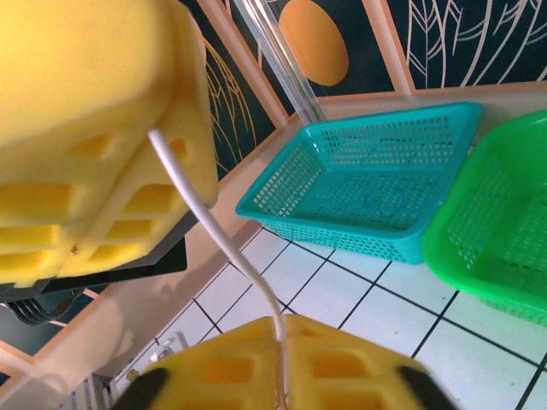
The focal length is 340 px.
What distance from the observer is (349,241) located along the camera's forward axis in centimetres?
48.4

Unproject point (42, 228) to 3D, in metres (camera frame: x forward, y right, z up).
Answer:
(0.058, -0.040, -0.003)

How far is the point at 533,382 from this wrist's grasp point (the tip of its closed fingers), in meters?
0.345

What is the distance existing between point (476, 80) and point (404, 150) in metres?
0.152

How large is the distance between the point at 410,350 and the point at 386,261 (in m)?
0.135

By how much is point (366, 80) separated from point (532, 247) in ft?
1.290

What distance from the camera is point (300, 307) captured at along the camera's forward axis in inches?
20.26

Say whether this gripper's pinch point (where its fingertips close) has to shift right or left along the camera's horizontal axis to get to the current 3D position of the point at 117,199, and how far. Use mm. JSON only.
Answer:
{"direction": "left", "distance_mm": 29}

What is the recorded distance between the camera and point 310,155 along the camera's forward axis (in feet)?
2.339

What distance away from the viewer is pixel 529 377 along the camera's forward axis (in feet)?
1.026

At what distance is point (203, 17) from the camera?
25.19 inches

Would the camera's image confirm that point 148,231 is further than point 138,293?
No

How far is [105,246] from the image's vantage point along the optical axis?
0.246ft

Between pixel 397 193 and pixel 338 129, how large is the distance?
0.574 feet

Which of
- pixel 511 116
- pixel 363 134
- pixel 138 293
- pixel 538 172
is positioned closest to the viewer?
pixel 538 172

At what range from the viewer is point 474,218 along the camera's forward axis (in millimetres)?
397

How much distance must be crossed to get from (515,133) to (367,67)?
0.285 metres

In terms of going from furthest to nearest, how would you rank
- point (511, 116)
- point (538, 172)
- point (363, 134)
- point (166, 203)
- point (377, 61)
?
point (363, 134), point (377, 61), point (511, 116), point (538, 172), point (166, 203)

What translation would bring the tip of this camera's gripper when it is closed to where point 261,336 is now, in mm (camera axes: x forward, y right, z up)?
(-16, -5, 5)

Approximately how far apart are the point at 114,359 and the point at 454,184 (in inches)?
27.73

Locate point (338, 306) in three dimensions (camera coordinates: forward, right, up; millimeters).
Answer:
(479, 93, -139)

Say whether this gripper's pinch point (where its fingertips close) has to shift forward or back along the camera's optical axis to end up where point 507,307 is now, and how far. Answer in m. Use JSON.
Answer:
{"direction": "forward", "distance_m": 0.240}

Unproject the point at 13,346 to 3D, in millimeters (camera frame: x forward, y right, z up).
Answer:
(588, -457, -242)

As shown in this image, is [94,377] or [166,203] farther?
[94,377]

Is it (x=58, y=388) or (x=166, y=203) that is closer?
(x=166, y=203)

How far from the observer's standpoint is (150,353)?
24.23 inches

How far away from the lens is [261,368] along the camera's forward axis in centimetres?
6.4
